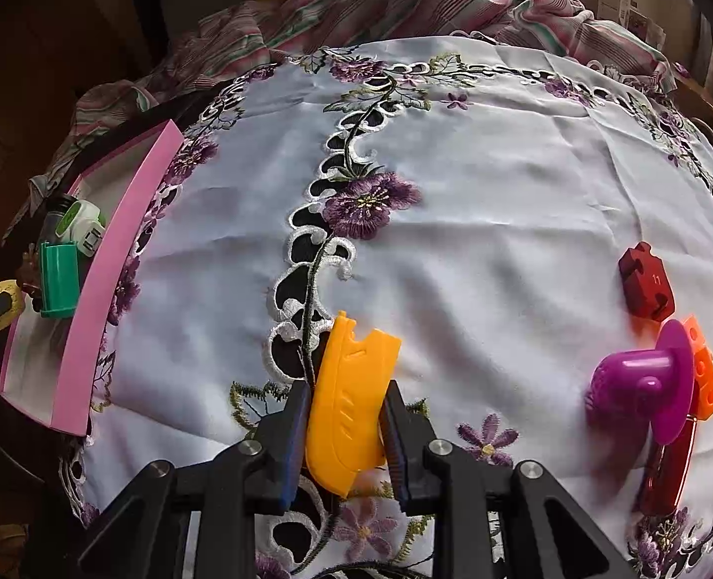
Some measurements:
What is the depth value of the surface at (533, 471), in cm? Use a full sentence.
From the viewpoint of this photo, the surface at (533, 471) is 6.1 cm away.
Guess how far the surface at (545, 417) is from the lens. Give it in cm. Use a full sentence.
In camera coordinates, the surface at (545, 417) has a depth of 10.9 cm.
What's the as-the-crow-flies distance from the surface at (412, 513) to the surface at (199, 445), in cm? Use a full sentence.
The segment joining the surface at (412, 513) and the surface at (199, 445) has a length of 11.1 cm.
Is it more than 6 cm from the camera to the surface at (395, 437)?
Yes.
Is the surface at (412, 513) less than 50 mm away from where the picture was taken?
No.
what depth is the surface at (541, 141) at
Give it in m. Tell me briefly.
The surface at (541, 141) is at a depth of 0.190 m.
